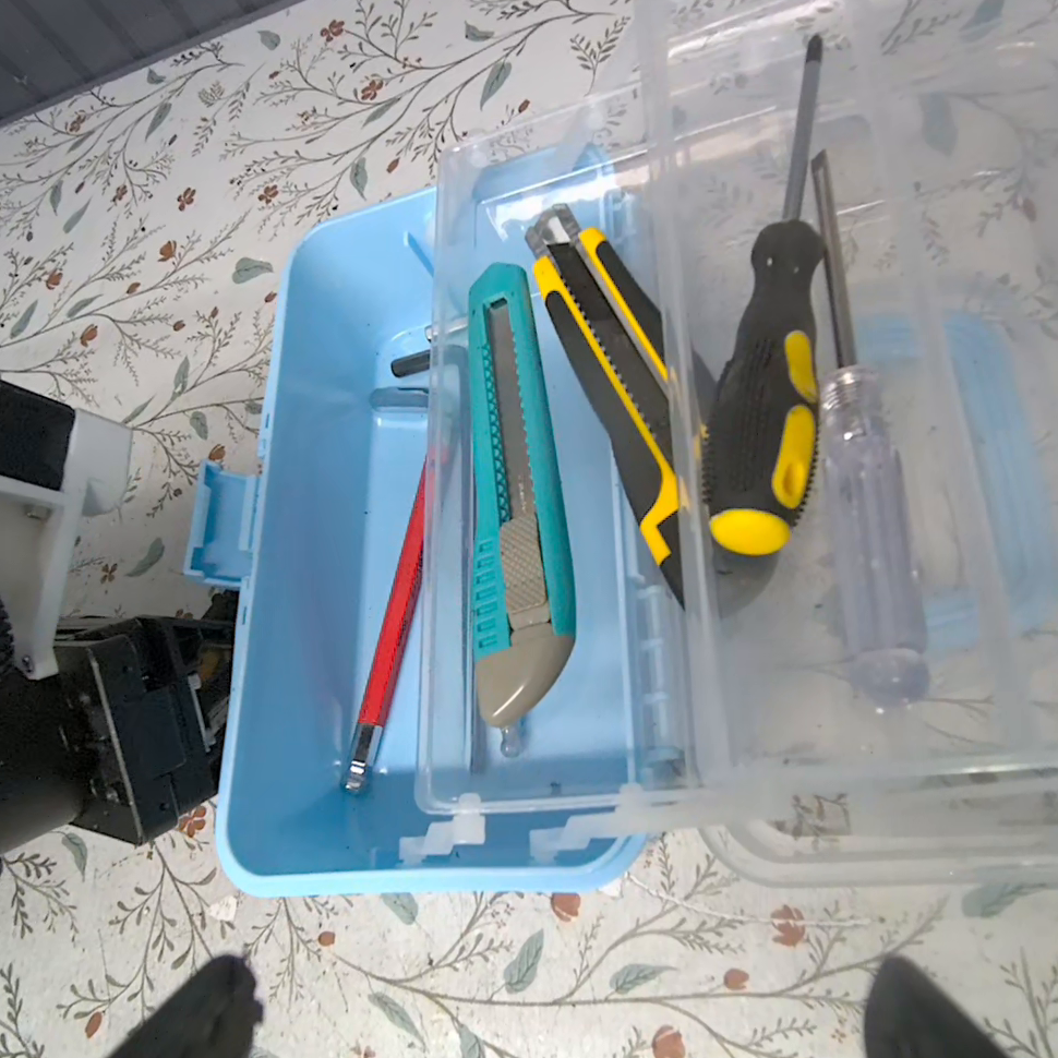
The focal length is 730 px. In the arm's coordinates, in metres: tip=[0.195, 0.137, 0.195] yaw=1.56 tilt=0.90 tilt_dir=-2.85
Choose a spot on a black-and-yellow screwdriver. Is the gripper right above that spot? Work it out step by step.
Black-and-yellow screwdriver: at (754, 453)
Spot straight below the gripper: (738, 929)
Offset right in the picture ~ 0.029 m
Offset up in the picture ~ 0.098 m
Picture right, in the arm's axes = (cos(yaw), sin(yaw)) = (cos(1.56), sin(1.56)) = (0.011, 1.000)
Picture up, in the arm's axes = (-sin(yaw), cos(yaw)) = (-1.000, 0.011)
Move = offset right * picture right + offset up * picture up = 0.029 * (0.011, 1.000) + 0.098 * (-1.000, 0.011) = (-0.098, 0.030) m
Goal = tip + move = (0.195, 0.137) + (-0.098, 0.030) = (0.097, 0.167) m
Distance to move = sqrt((-0.098)**2 + 0.030**2) = 0.102 m
Lined up (within 0.02 m)? 0.102 >= 0.02, so no
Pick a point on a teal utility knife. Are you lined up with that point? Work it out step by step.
Teal utility knife: at (521, 608)
Spot straight below the gripper: (738, 929)
Offset right in the picture ~ -0.046 m
Offset up in the picture ~ 0.087 m
Picture right, in the arm's axes = (cos(yaw), sin(yaw)) = (cos(1.56), sin(1.56)) = (0.011, 1.000)
Picture up, in the arm's axes = (-sin(yaw), cos(yaw)) = (-1.000, 0.011)
Move = offset right * picture right + offset up * picture up = -0.046 * (0.011, 1.000) + 0.087 * (-1.000, 0.011) = (-0.088, -0.045) m
Goal = tip + move = (0.195, 0.137) + (-0.088, -0.045) = (0.107, 0.092) m
Distance to move = sqrt((-0.088)**2 + (-0.045)**2) = 0.099 m
Lined up (within 0.02 m)? 0.099 >= 0.02, so no
